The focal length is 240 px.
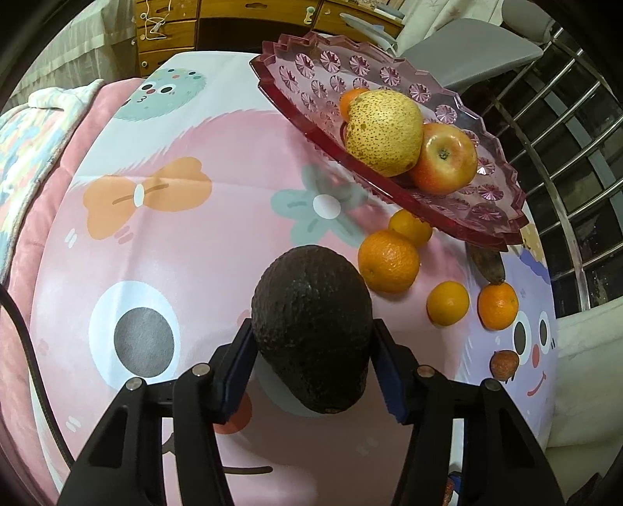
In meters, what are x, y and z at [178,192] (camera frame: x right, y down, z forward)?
(-0.093, -0.051, 0.145)

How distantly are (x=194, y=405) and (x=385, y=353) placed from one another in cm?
7.2

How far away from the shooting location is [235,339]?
9.7 cm

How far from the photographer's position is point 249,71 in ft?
0.710

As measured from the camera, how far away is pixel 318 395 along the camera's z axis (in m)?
0.093

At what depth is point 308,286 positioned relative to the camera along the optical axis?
0.292 feet

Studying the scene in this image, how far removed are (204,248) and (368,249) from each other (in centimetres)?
10.0

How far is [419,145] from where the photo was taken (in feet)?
0.484

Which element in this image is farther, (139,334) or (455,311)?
(455,311)

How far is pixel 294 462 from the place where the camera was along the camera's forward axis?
4.25 inches

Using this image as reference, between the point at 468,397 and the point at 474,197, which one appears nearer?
the point at 468,397

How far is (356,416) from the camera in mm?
127

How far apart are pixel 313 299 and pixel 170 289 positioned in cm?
9.1

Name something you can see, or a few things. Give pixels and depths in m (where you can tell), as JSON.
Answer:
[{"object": "red apple", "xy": [444, 157], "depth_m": 0.159}, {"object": "pink glass bowl", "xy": [304, 69]}, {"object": "yellow pear", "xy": [383, 130], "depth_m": 0.142}, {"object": "dark avocado", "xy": [311, 327], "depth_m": 0.087}, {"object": "metal railing", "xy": [576, 155]}]

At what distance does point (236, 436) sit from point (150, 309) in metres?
0.089

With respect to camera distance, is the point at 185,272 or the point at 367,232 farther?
the point at 367,232

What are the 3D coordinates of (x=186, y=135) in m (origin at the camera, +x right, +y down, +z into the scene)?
(-0.105, -0.109, 0.162)

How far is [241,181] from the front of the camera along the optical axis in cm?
16.0
